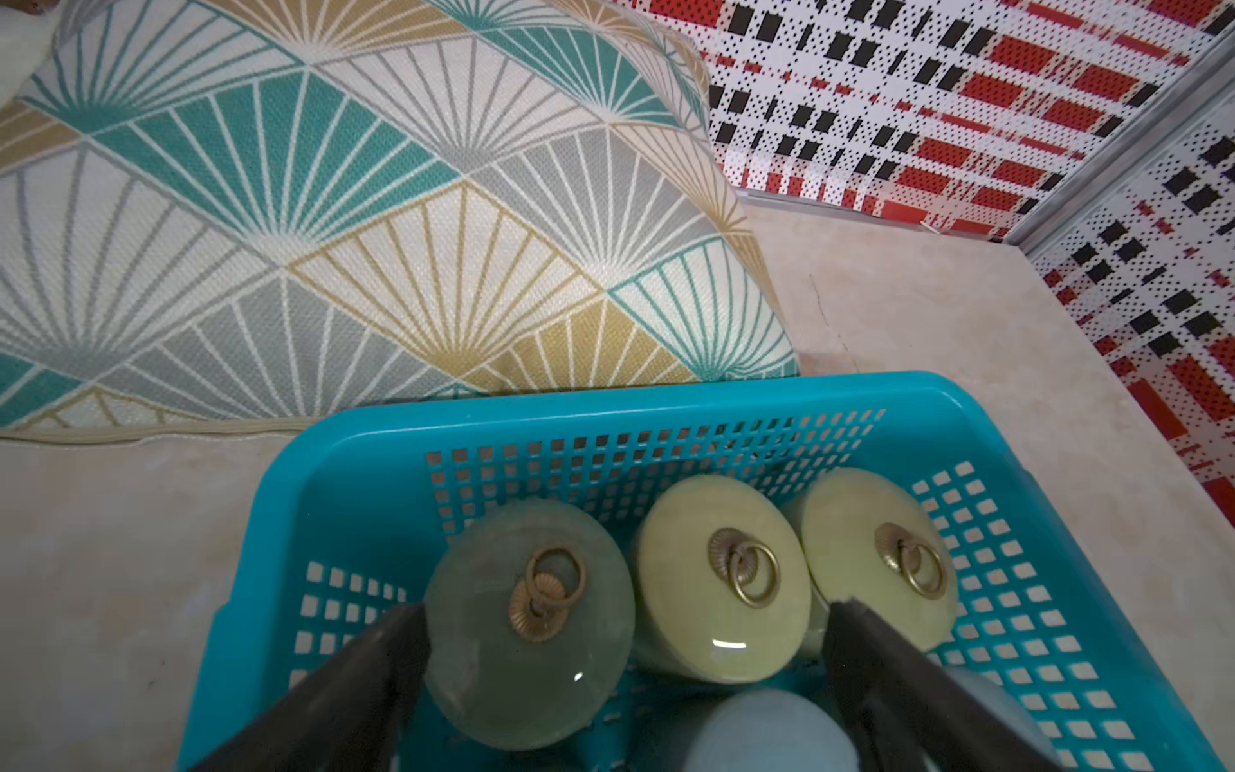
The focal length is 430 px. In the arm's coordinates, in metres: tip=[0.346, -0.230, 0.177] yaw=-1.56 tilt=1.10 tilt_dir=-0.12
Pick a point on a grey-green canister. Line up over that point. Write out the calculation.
Grey-green canister: at (527, 621)
Going straight down, the gripper lands at: (575, 658)
Offset right in the image ~ -0.018 m
Offset up in the image ~ 0.010 m
Image right, in the arm's axes = (cos(yaw), sin(yaw)) = (cos(-1.56), sin(-1.56)) = (0.011, -1.000)
Image up, in the arm's axes = (-sin(yaw), cos(yaw)) = (1.000, 0.011)
Move = offset right * image right + offset up * image up = -0.018 * (0.011, -1.000) + 0.010 * (1.000, 0.011) = (0.010, 0.018) m
New position = tip + move = (0.346, -0.230) + (0.010, 0.018) = (0.356, -0.212) m
Length of the move = sqrt(0.010**2 + 0.018**2) = 0.021 m
Lined up already (within 0.02 m)? 0.021 >= 0.02, so no
